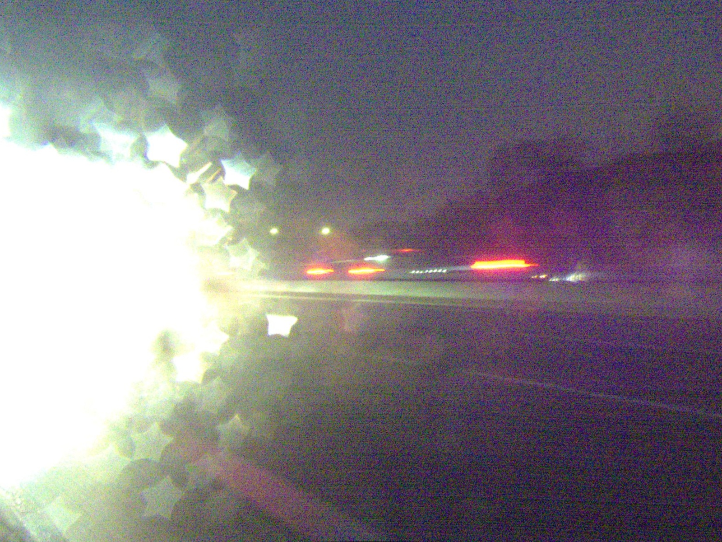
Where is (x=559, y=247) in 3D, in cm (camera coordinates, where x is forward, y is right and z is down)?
(4504, 2009, -226)

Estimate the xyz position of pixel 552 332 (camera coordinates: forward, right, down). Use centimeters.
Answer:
(989, 423, 131)

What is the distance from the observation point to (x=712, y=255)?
3340 cm

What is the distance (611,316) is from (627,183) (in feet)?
136

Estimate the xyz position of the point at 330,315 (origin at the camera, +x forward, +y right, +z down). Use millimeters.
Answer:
(15031, -1008, 1443)

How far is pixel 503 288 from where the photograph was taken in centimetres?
1555

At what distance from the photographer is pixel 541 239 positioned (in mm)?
47415

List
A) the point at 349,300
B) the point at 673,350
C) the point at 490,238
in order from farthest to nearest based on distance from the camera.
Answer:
the point at 490,238 → the point at 349,300 → the point at 673,350

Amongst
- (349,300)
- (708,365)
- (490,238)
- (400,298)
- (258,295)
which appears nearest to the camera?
(708,365)

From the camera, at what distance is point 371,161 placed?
5.60ft

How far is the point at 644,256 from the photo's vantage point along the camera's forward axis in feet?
124

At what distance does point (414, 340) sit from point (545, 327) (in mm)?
3479

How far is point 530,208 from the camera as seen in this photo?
51509mm

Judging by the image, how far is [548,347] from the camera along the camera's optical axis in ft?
26.2

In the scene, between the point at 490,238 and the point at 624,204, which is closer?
the point at 624,204

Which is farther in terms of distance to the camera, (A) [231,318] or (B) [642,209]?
(B) [642,209]

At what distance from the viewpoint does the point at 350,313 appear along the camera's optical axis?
1566 cm

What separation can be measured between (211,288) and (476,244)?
40.5 m

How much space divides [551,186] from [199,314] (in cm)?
5245

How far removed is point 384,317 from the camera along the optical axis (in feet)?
45.3

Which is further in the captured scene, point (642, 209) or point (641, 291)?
point (642, 209)

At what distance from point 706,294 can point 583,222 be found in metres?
35.8

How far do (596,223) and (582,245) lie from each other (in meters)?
2.44
